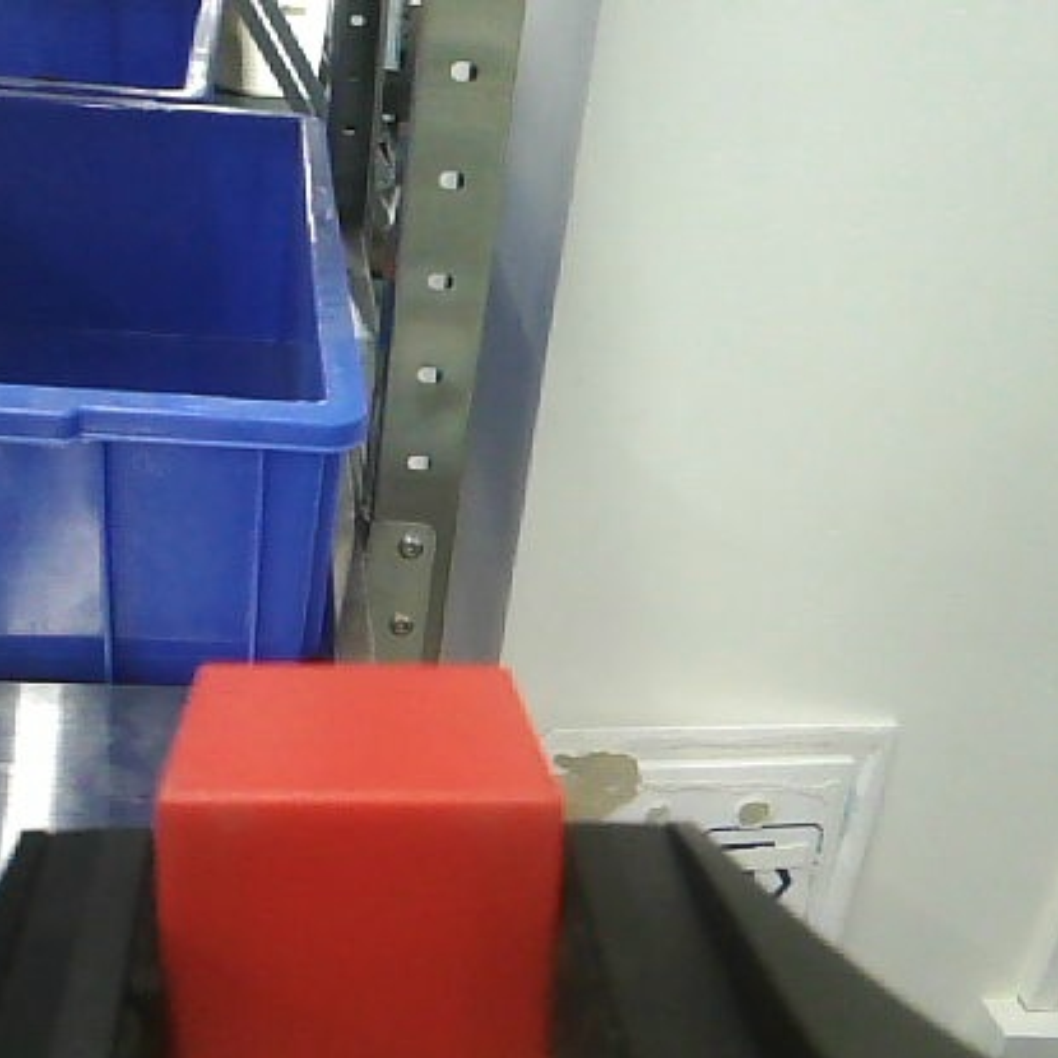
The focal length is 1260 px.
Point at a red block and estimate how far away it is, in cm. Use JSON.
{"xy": [363, 817], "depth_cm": 10.1}
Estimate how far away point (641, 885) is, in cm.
10.5
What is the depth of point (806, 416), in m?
0.783
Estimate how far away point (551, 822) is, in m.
0.103
